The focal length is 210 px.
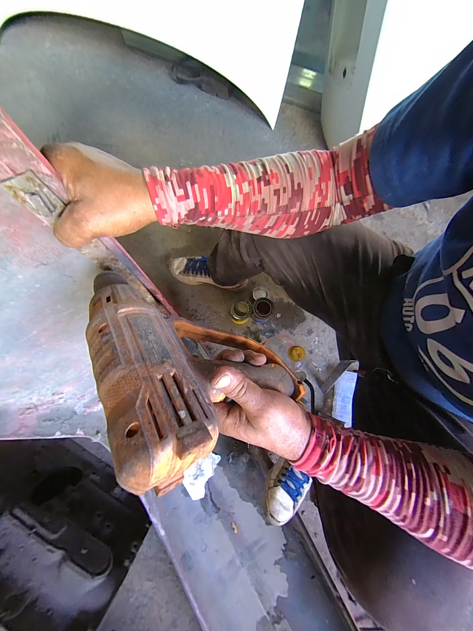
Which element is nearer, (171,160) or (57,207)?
(57,207)

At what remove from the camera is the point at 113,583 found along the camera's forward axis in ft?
1.31

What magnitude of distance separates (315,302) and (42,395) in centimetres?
54.3

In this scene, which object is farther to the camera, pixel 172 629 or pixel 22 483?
pixel 172 629

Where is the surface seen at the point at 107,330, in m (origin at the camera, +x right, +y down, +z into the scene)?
(-0.107, 0.013, 0.176)

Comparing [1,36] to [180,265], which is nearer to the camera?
[180,265]

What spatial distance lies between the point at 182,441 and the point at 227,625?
2.758 ft

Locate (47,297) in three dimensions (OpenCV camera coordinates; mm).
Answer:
(-251, -23, 279)

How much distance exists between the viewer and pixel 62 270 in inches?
10.31

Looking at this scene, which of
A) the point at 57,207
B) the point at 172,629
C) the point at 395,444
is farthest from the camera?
the point at 172,629

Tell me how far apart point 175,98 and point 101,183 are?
4.053 ft

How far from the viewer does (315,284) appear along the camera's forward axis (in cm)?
35.4

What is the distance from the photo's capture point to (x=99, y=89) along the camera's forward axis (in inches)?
40.81

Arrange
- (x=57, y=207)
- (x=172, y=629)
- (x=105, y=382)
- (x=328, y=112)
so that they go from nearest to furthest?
(x=105, y=382) < (x=57, y=207) < (x=172, y=629) < (x=328, y=112)

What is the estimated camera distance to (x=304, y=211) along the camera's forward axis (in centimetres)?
24.7

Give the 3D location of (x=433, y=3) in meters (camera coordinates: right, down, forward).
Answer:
(0.505, -0.800, 0.541)

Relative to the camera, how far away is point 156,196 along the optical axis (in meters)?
0.20

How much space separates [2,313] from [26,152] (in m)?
0.20

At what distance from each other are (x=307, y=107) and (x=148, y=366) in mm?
1369

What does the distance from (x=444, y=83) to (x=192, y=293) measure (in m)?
0.71

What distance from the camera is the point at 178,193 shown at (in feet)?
0.66

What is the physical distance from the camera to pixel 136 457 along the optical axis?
4.75 inches

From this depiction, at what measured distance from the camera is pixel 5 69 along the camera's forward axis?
1.05 metres
